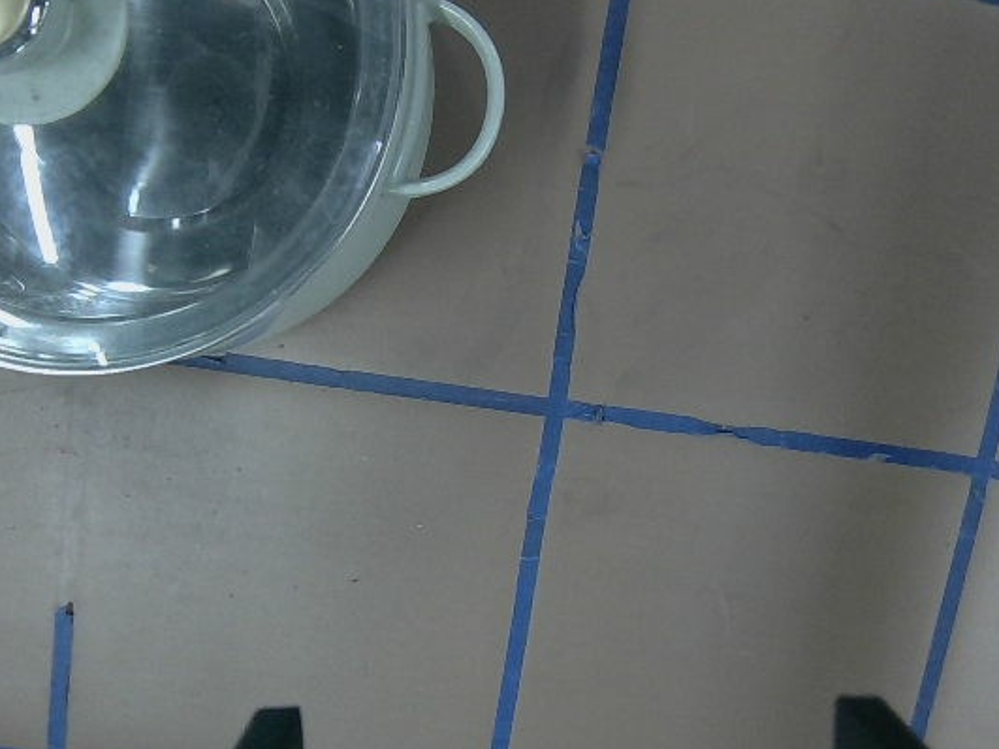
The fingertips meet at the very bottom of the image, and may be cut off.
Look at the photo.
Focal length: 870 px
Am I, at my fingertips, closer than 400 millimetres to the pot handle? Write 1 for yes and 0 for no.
1
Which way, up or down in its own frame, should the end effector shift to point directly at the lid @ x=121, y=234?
up
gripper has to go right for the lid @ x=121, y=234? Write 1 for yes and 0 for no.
0
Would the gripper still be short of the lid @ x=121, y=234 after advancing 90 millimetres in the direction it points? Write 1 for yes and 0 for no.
1
